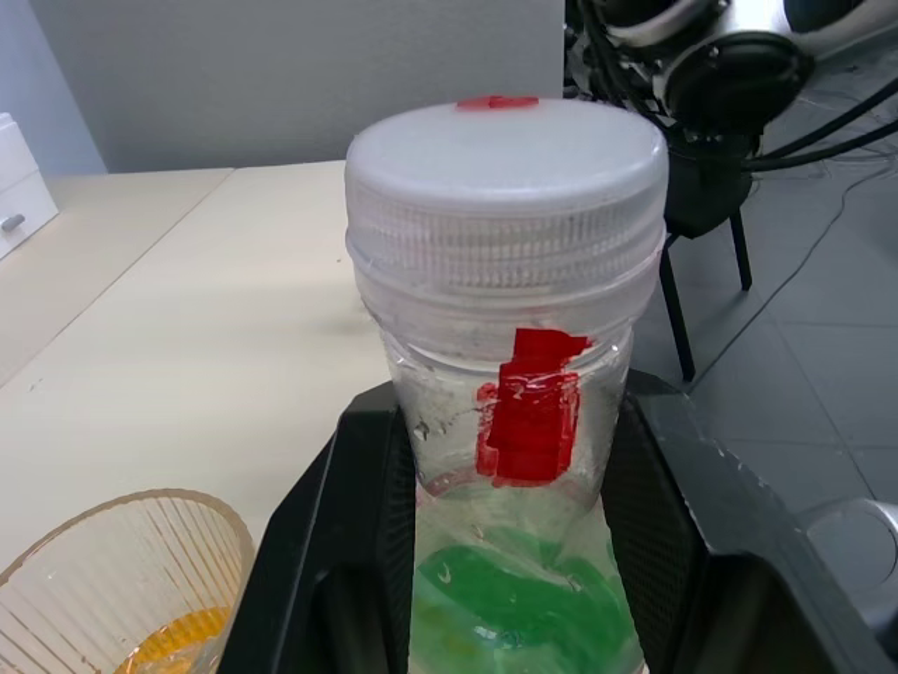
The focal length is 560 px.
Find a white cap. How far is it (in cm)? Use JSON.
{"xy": [503, 209], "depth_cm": 5.3}
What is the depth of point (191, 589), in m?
0.180
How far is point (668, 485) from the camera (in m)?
0.061
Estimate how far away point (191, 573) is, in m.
0.177
